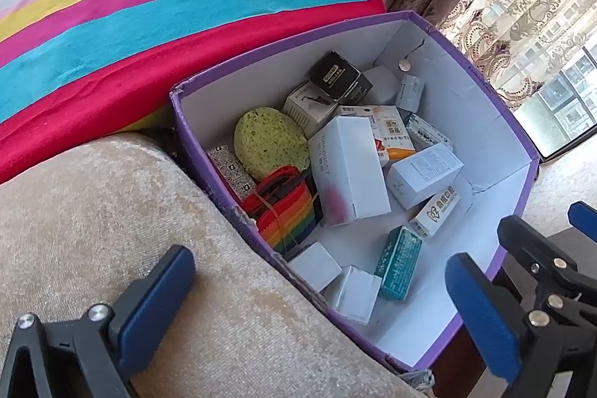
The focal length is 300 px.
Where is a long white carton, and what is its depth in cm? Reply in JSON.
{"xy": [349, 172], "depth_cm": 24.1}
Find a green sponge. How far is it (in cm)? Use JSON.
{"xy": [270, 141], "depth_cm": 27.1}
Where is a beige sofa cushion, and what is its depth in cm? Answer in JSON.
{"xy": [95, 226], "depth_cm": 8.7}
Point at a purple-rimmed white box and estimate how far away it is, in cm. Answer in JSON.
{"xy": [509, 122], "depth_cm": 31.1}
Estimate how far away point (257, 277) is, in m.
0.110
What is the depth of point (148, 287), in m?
0.074
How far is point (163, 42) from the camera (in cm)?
19.3
